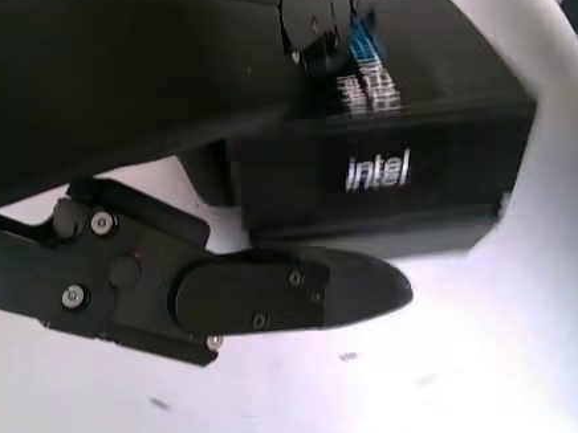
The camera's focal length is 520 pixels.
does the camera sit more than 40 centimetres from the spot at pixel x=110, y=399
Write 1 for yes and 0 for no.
0
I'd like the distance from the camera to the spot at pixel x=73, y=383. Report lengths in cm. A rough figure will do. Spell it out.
nineteen centimetres
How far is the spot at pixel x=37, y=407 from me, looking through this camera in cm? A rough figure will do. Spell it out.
eighteen centimetres
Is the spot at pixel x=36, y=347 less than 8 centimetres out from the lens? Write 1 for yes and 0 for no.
0
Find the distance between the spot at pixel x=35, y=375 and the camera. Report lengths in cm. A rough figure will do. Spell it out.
nineteen centimetres
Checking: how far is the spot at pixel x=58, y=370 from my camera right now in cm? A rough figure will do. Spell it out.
nineteen centimetres
